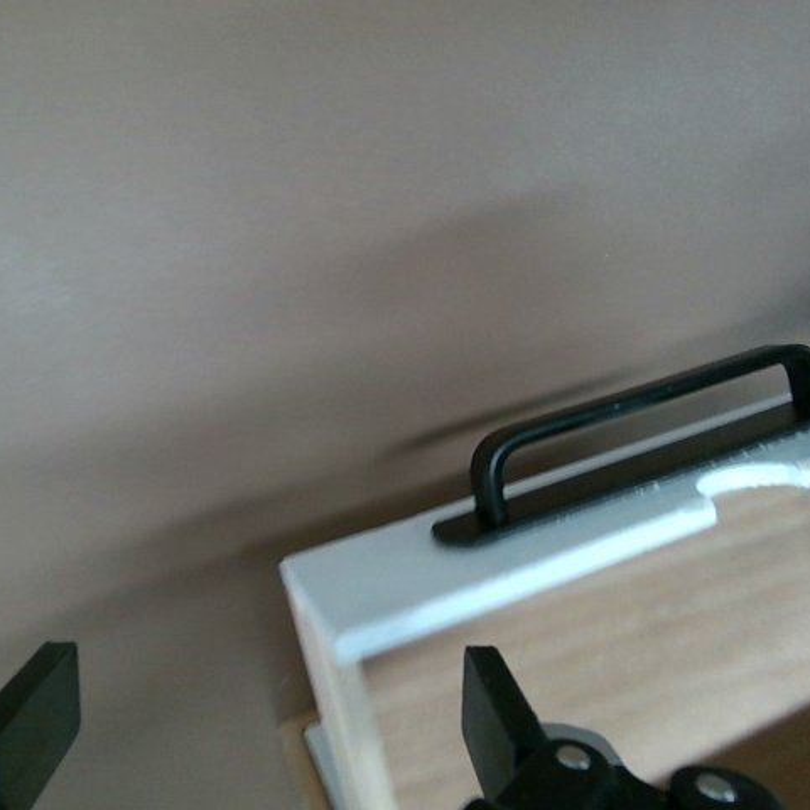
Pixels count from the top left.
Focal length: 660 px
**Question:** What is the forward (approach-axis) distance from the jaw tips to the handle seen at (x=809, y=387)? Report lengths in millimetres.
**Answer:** 108

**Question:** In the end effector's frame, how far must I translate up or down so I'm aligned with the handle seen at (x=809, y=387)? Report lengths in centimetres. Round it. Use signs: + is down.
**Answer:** -6

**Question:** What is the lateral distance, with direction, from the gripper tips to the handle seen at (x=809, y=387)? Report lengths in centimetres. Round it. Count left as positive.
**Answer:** -21

